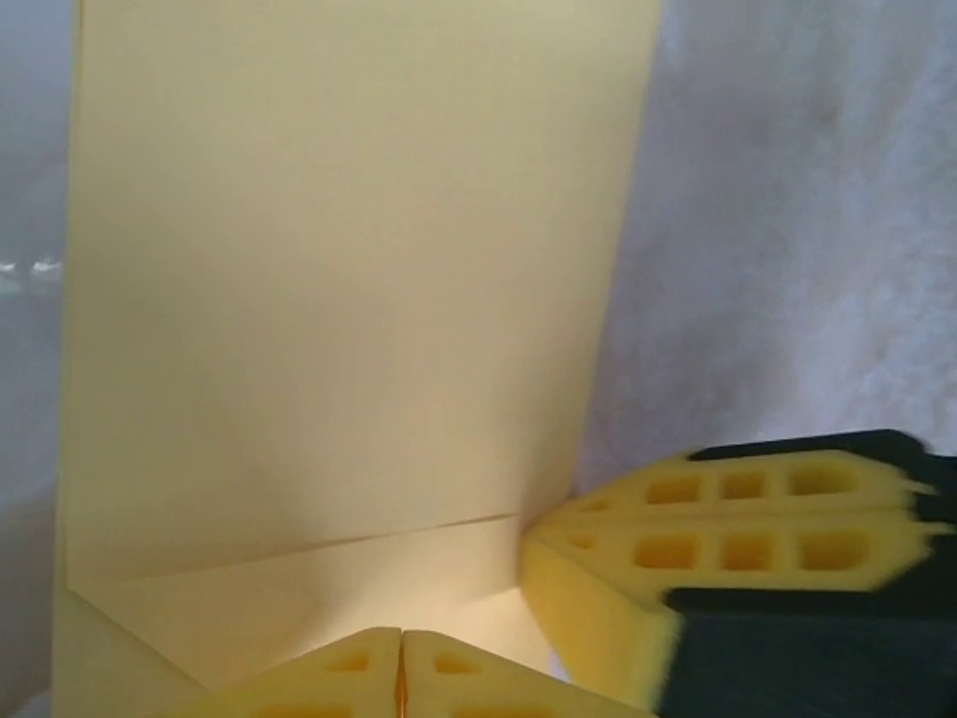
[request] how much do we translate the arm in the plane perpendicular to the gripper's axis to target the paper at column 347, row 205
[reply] Move 0.3 in left and 2.3 in up to align with the paper at column 347, row 205.
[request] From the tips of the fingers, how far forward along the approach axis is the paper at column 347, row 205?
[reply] Roughly 0.9 in.
